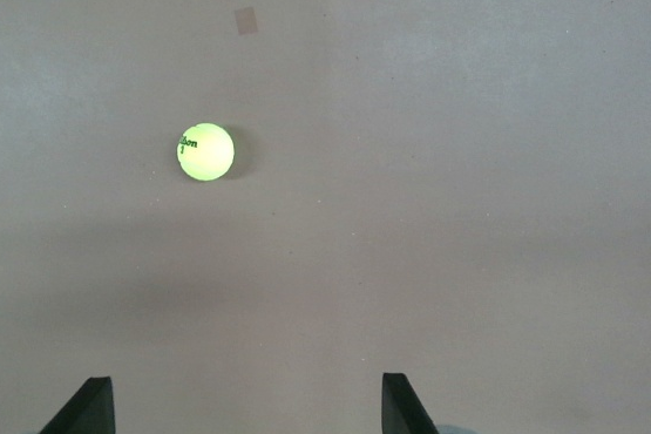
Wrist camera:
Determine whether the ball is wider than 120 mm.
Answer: no
